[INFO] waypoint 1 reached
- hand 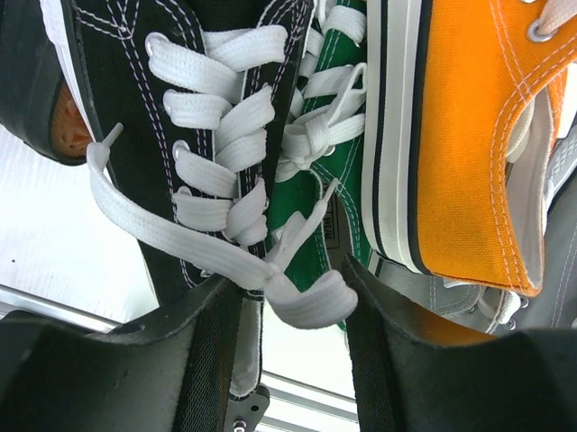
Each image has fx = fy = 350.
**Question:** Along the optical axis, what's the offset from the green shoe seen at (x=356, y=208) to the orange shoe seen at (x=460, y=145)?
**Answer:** -37 millimetres.

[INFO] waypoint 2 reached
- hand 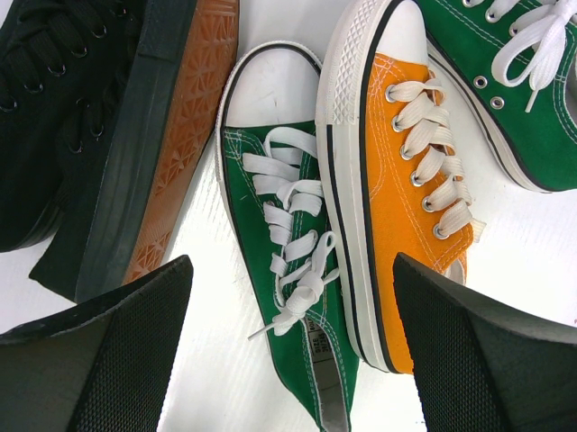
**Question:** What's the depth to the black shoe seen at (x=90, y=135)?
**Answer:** 208 millimetres.

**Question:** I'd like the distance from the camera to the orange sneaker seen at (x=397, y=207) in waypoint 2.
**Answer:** 206 millimetres.

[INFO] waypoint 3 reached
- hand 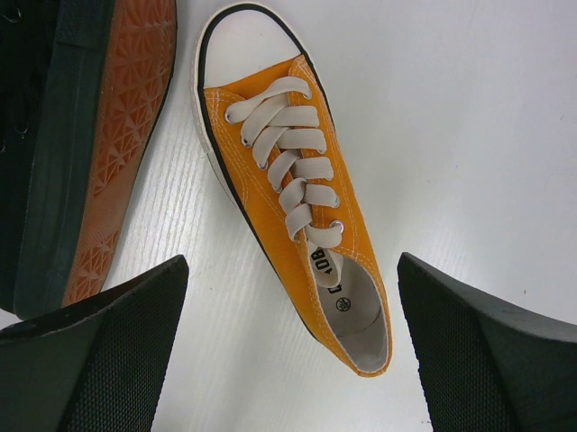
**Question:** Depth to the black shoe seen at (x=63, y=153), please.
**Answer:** 166 millimetres.

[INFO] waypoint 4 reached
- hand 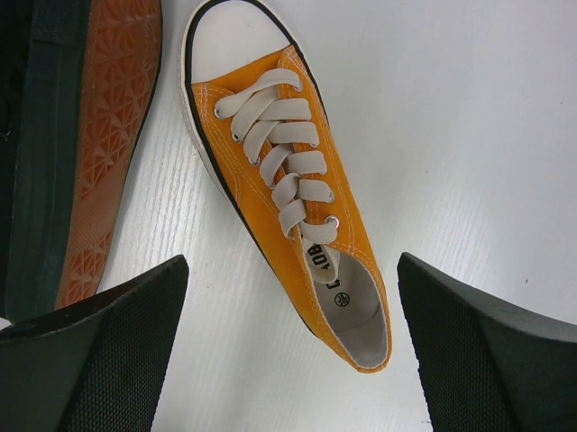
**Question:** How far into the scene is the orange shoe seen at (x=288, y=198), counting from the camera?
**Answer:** 198 millimetres.

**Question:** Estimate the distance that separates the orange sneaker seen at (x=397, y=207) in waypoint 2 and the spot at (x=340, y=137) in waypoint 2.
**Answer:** 53 millimetres.

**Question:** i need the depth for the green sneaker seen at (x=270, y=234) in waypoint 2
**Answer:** 220 millimetres.

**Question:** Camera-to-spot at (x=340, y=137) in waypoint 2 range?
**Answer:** 195 millimetres.

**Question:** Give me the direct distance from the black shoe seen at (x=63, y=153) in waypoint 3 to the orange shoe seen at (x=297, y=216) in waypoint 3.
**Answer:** 120 millimetres.

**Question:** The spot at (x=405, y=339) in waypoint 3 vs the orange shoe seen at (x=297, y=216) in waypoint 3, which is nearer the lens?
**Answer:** The orange shoe seen at (x=297, y=216) in waypoint 3.

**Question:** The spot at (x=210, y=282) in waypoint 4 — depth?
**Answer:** 269 millimetres.

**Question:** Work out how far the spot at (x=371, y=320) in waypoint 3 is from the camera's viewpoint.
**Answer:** 244 millimetres.

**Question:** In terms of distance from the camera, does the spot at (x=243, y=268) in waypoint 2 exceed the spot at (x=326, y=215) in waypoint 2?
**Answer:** Yes.

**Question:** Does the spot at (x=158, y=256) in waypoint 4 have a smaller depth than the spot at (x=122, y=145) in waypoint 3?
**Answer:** No.

